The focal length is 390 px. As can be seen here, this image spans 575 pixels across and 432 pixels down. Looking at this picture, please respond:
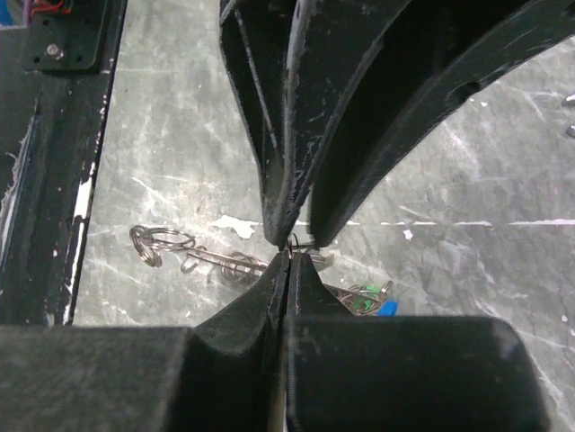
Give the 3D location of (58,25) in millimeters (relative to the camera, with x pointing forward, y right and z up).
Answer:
(371, -213, 177)

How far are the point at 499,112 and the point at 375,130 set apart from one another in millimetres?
252

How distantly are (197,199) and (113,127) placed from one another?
10.5cm

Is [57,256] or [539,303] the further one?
[57,256]

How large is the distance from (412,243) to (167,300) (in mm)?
190

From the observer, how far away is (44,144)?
34.8cm

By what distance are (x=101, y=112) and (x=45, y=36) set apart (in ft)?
0.321

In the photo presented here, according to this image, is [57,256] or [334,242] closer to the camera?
[334,242]

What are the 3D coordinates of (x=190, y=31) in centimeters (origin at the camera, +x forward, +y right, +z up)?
(36.3, -8.9, 17.1)

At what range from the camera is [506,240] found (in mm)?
280

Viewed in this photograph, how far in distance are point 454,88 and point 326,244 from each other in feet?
0.245

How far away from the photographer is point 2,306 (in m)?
0.313

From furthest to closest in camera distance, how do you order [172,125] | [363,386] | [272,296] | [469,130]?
[172,125]
[469,130]
[272,296]
[363,386]

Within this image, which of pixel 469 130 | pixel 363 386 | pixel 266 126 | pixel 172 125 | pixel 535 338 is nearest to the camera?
pixel 363 386

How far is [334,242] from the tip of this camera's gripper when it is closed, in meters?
0.150

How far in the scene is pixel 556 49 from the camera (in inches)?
12.39

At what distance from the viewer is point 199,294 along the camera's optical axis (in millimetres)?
298

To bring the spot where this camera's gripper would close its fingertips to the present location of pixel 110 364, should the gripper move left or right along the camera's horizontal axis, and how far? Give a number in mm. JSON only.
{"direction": "left", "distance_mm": 17}

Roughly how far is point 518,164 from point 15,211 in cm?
40.9

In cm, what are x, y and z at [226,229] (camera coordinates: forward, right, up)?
(30.9, -4.7, -1.0)

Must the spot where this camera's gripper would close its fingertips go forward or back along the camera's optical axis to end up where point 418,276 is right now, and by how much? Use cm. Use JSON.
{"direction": "forward", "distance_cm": 13.2}

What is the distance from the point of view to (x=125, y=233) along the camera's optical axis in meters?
0.319

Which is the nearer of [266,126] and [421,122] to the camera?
[421,122]

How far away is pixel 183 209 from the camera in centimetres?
31.8

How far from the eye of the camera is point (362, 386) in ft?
0.099

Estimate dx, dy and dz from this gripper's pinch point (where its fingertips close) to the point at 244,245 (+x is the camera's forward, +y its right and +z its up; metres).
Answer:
(0.154, -0.035, -0.005)

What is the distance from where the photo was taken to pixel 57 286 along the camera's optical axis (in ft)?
1.026
